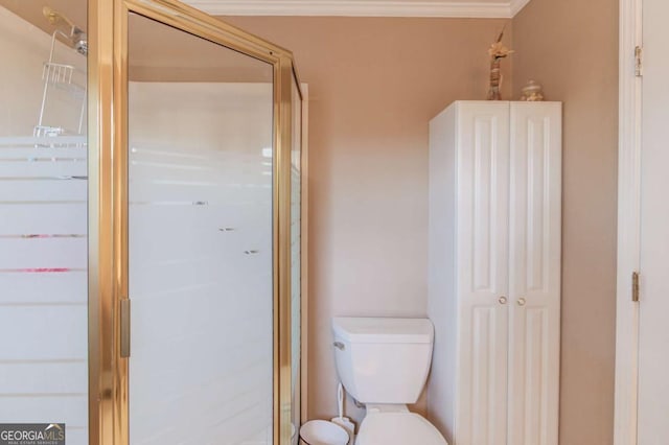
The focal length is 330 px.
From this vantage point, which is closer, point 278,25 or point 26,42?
point 26,42

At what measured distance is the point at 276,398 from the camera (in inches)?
48.7

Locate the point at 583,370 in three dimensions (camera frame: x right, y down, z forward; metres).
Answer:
(0.94, 0.56, 1.26)

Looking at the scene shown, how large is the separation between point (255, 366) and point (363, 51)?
1.59m

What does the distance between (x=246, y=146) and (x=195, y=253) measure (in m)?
0.41

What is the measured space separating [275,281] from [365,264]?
2.26 feet

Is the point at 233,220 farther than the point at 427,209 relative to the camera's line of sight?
No

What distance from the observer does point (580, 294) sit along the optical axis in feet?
4.21

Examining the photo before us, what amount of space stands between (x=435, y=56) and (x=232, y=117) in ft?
3.85

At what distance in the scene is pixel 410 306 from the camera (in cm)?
179

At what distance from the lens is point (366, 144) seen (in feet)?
5.83

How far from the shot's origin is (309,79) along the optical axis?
176 cm

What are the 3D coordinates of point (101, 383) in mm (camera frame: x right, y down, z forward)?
(-592, 411, 852)

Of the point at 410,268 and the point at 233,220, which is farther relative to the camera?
the point at 410,268

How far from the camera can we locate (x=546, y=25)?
1478 mm

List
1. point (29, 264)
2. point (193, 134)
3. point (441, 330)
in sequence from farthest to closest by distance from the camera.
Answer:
point (441, 330), point (193, 134), point (29, 264)

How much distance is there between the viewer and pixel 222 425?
45.5 inches

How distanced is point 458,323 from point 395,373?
0.41m

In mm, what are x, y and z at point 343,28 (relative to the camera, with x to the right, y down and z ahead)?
(47, -1018, 1756)

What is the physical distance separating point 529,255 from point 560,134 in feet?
1.68

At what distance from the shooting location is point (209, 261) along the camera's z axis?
111 cm

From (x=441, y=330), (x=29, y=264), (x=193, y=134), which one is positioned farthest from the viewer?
(x=441, y=330)

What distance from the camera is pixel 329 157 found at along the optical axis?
1.78m
